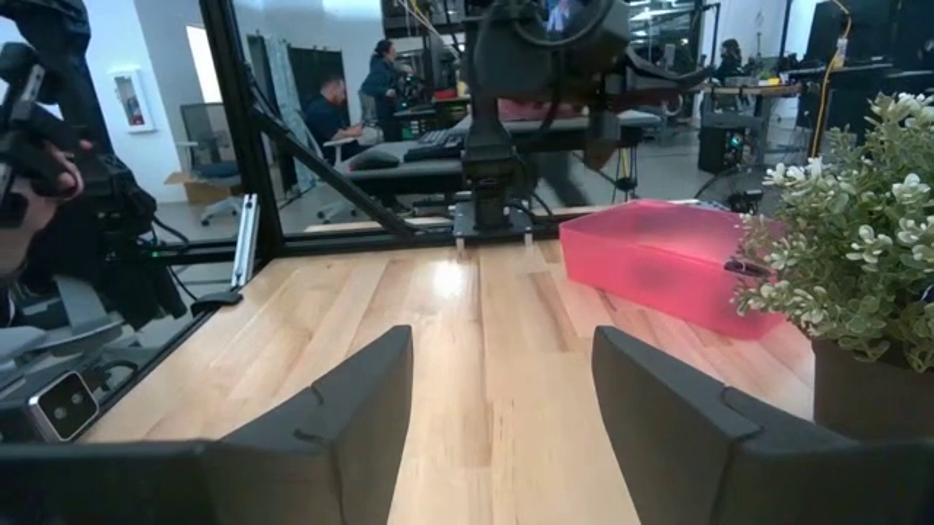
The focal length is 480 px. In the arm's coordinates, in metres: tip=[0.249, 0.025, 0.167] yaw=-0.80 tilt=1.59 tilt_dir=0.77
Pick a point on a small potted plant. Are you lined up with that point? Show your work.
Small potted plant: at (844, 254)
Spot straight below the gripper: below the image
Offset right in the image ≈ 0.184 m
Offset up in the image ≈ 0.134 m
Image right, in the arm's axes = (cos(yaw), sin(yaw)) = (cos(-0.80), sin(-0.80)) = (0.697, -0.717)
Image up, in the arm's axes = (-sin(yaw), cos(yaw)) = (0.717, 0.697)
Move = offset right × image right + offset up × image up = 0.184 × (0.697, -0.717) + 0.134 × (0.717, 0.697) = (0.224, -0.039) m
Target = tip + move = (0.249, 0.025) + (0.224, -0.039) = (0.473, -0.014) m
Length of the move = √(0.224² + (-0.039)²) = 0.227 m
Lined up (within 0.02 m)? 0.227 ≥ 0.02, so no
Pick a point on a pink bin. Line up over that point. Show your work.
Pink bin: at (644, 254)
Spot straight below the gripper: below the image
Offset right in the image ≈ 0.170 m
Offset up in the image ≈ 0.373 m
Image right, in the arm's axes = (cos(yaw), sin(yaw)) = (cos(-0.80), sin(-0.80)) = (0.697, -0.717)
Image up, in the arm's axes = (-sin(yaw), cos(yaw)) = (0.717, 0.697)
Move = offset right × image right + offset up × image up = 0.170 × (0.697, -0.717) + 0.373 × (0.717, 0.697) = (0.386, 0.138) m
Target = tip + move = (0.249, 0.025) + (0.386, 0.138) = (0.635, 0.163) m
Length of the move = √(0.386² + 0.138²) = 0.410 m
Already lined up (within 0.02 m)? 0.410 ≥ 0.02, so no
